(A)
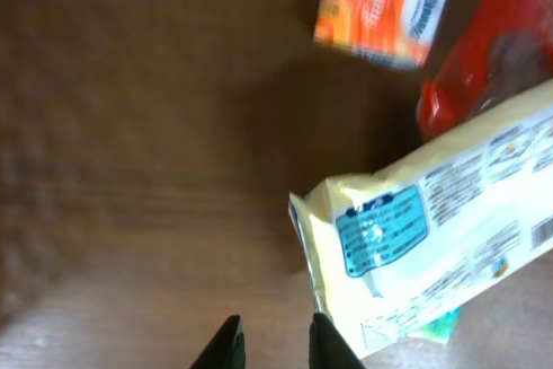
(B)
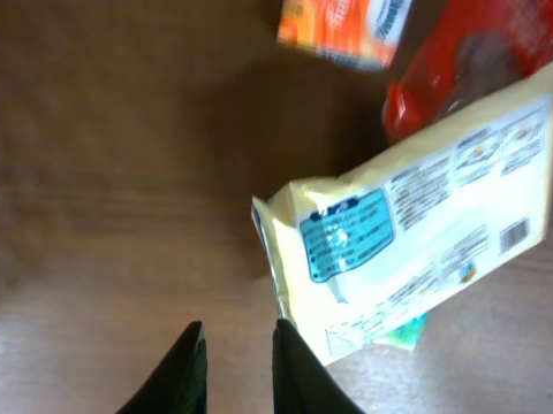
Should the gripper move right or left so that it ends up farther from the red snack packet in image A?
left
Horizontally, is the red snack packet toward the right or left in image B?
right
